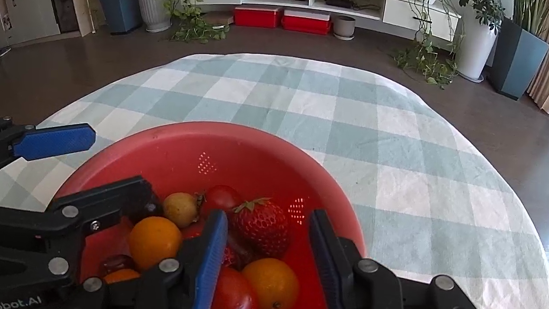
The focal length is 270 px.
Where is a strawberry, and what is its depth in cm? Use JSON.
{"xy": [261, 222], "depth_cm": 16.1}
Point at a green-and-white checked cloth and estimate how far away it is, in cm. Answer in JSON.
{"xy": [435, 210], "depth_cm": 19.8}
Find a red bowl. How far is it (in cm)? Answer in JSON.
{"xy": [190, 156], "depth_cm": 19.7}
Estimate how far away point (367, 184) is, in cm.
22.3
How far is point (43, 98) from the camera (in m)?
1.352
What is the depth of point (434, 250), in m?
0.171
